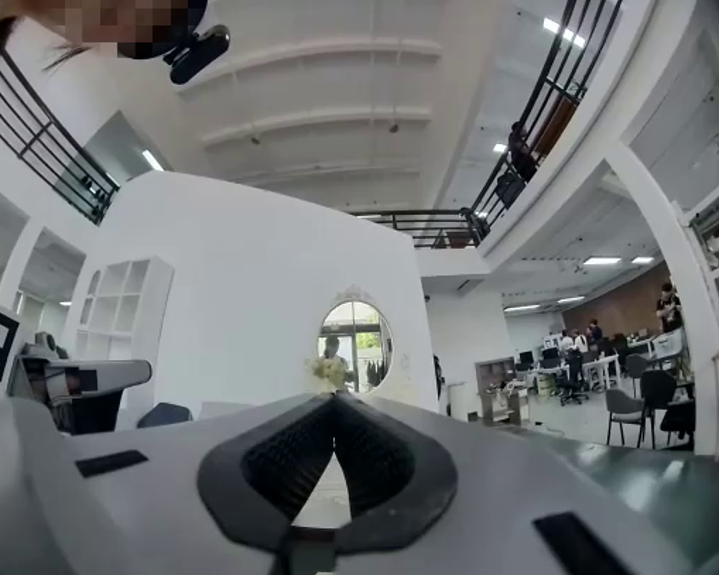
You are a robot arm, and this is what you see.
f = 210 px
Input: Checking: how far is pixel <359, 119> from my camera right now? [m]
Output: ~4.01m
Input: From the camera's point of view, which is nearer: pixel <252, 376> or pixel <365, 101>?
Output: pixel <252, 376>
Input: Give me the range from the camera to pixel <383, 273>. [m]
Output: ~1.42m
